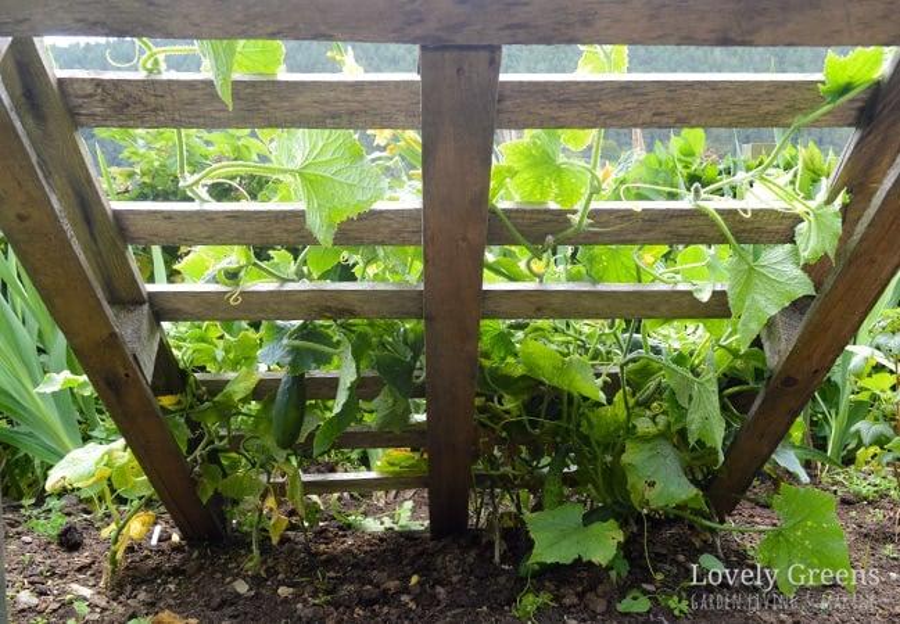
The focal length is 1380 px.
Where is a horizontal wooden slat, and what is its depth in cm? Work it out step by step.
Pixel: (404, 99)
Endpoints: (65, 99), (864, 99)
Size in pixels = 864 - 65 = 799 px
True size: about 108.7 cm
Distance = focal length * true size / size in pixels = 1380 * 108.7 / 799 = 187.7 cm
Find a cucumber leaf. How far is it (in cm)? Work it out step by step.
Pixel: (327, 176)
Endpoints: (293, 131), (357, 214)
Size in pixels = sqrt((357 - 293)^2 + (214 - 131)^2) = 105 px
True size: about 14.6 cm
Distance = focal length * true size / size in pixels = 1380 * 14.6 / 105 = 191.9 cm
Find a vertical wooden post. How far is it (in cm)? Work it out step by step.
Pixel: (454, 262)
Endpoints: (445, 533), (462, 50)
Size in pixels = sqrt((462 - 445)^2 + (533 - 50)^2) = 483 px
True size: about 71.3 cm
Distance = focal length * true size / size in pixels = 1380 * 71.3 / 483 = 203.7 cm
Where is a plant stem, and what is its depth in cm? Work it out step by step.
Pixel: (237, 171)
Endpoints: (179, 185), (296, 169)
Size in pixels = sqrt((296 - 179)^2 + (185 - 169)^2) = 118 px
True size: about 16.6 cm
Distance = focal length * true size / size in pixels = 1380 * 16.6 / 118 = 194.1 cm
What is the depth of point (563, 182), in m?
2.054
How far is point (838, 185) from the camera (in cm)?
203.9
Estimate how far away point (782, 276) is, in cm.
206.2
